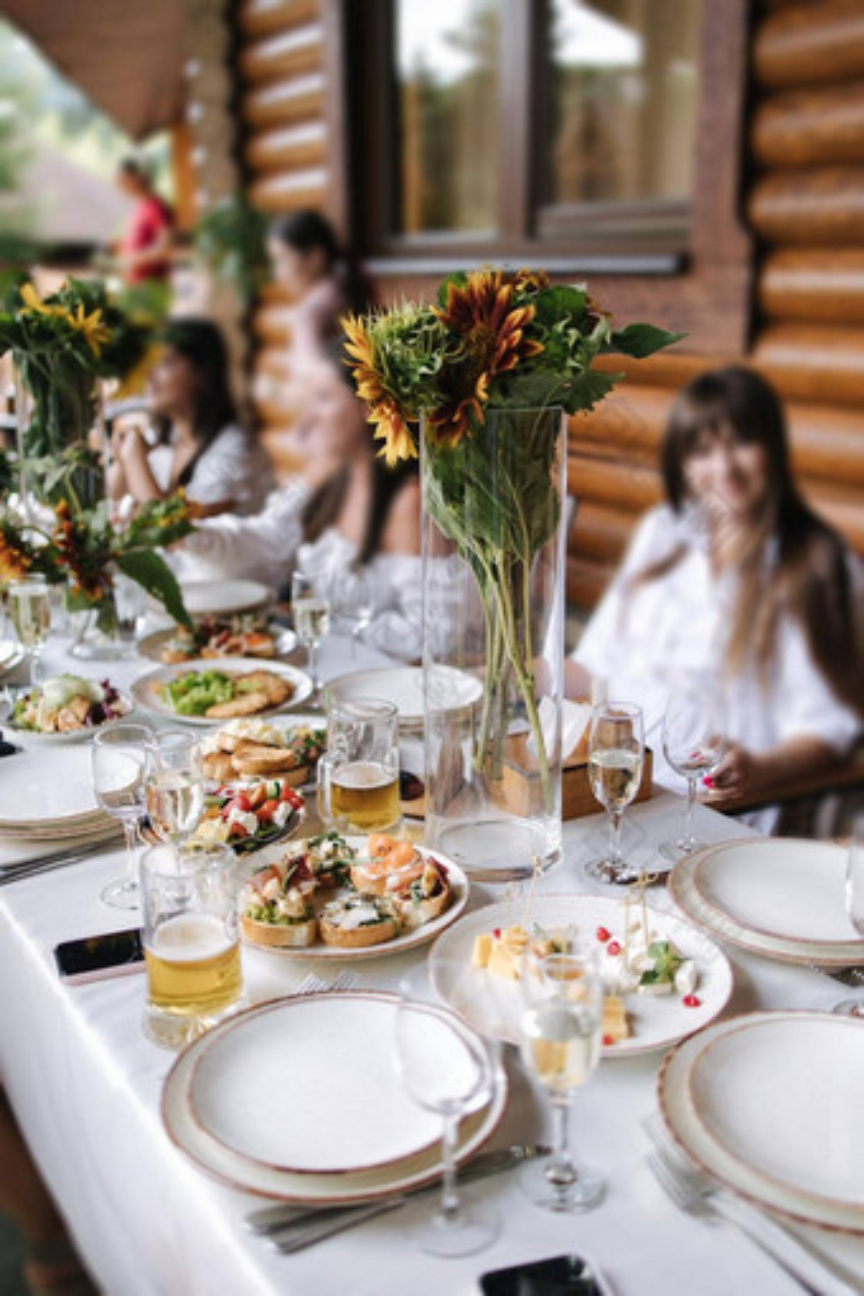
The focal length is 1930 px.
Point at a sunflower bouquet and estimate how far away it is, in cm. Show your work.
Position in the image: (491, 448)
Edges: (481, 270), (547, 809)
Size in the image = sqrt((547 - 481)**2 + (809 - 270)**2) = 543 px
Actual size ~ 52.0 cm
Depth = focal length * actual size / size in the image = 1930 * 52.0 / 543 = 184.8 cm
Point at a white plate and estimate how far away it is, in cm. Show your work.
Position in the image: (306, 1182)
Edges: (163, 1121), (471, 1154)
Size in the image = sqrt((471 - 163)**2 + (1154 - 1121)**2) = 310 px
Actual size ~ 23.2 cm
Depth = focal length * actual size / size in the image = 1930 * 23.2 / 310 = 144.4 cm
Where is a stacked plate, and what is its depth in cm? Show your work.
Position in the image: (326, 1106)
Edges: (163, 1096), (501, 1109)
Size in the image = sqrt((501 - 163)**2 + (1109 - 1096)**2) = 338 px
Actual size ~ 26.4 cm
Depth = focal length * actual size / size in the image = 1930 * 26.4 / 338 = 150.7 cm
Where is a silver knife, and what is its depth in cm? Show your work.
Position in the image: (316, 1213)
Edges: (250, 1228), (550, 1149)
Size in the image = sqrt((550 - 250)**2 + (1228 - 1149)**2) = 310 px
Actual size ~ 22.8 cm
Depth = focal length * actual size / size in the image = 1930 * 22.8 / 310 = 141.9 cm
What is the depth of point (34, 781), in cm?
216.0
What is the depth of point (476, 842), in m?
1.962
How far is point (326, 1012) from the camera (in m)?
1.629
